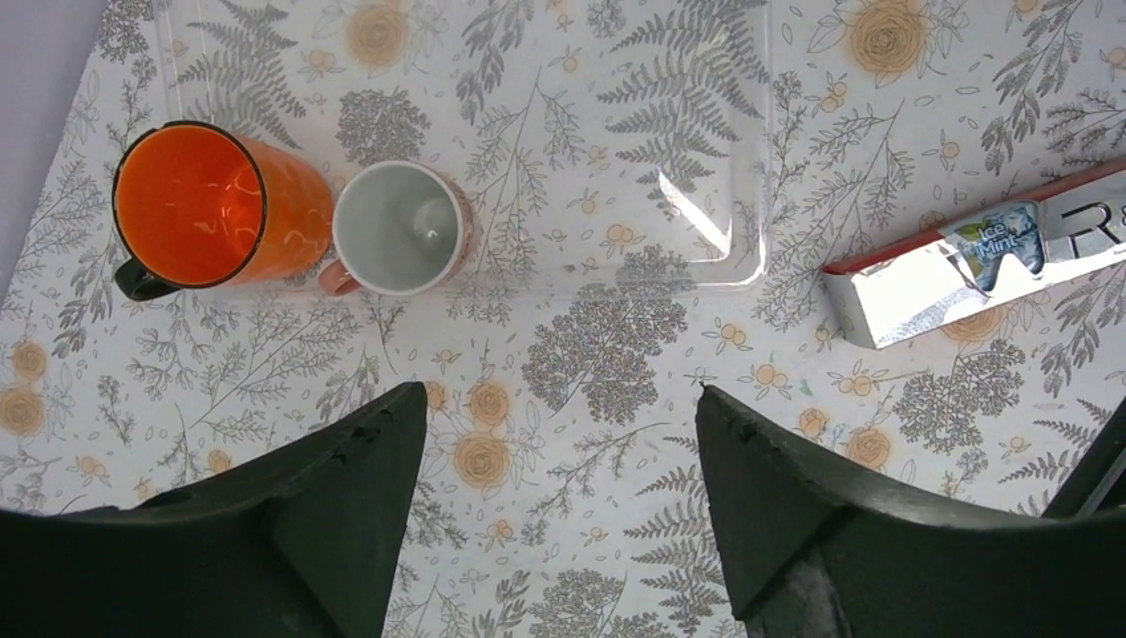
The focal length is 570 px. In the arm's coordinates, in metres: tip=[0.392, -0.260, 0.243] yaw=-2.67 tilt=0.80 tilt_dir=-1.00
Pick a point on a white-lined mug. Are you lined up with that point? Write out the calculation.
White-lined mug: at (400, 218)
Spot straight below the gripper: (598, 327)
Error right in the picture ≈ -0.125 m
Error up in the picture ≈ 0.069 m
Picture right, in the arm's axes = (cos(yaw), sin(yaw)) = (cos(-2.67), sin(-2.67)) = (-0.891, -0.454)
Picture up, in the arm's axes = (-sin(yaw), cos(yaw)) = (0.454, -0.891)
Move = error right × picture right + error up × picture up = -0.125 × (-0.891, -0.454) + 0.069 × (0.454, -0.891) = (0.143, -0.005) m
New position = tip + move = (0.392, -0.260) + (0.143, -0.005) = (0.535, -0.265) m
Distance to move = √(0.143² + (-0.005)²) = 0.143 m
Lined up (within 0.02 m)? 0.143 ≥ 0.02, so no
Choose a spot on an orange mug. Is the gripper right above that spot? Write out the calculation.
Orange mug: at (221, 200)
Spot straight below the gripper: (598, 327)
Error right in the picture ≈ -0.244 m
Error up in the picture ≈ 0.082 m
Picture right, in the arm's axes = (cos(yaw), sin(yaw)) = (cos(-2.67), sin(-2.67)) = (-0.891, -0.454)
Picture up, in the arm's axes = (-sin(yaw), cos(yaw)) = (0.454, -0.891)
Move = error right × picture right + error up × picture up = -0.244 × (-0.891, -0.454) + 0.082 × (0.454, -0.891) = (0.255, 0.038) m
New position = tip + move = (0.392, -0.260) + (0.255, 0.038) = (0.647, -0.222) m
Distance to move = √(0.255² + 0.038²) = 0.258 m
Lined up (within 0.02 m)? 0.258 ≥ 0.02, so no
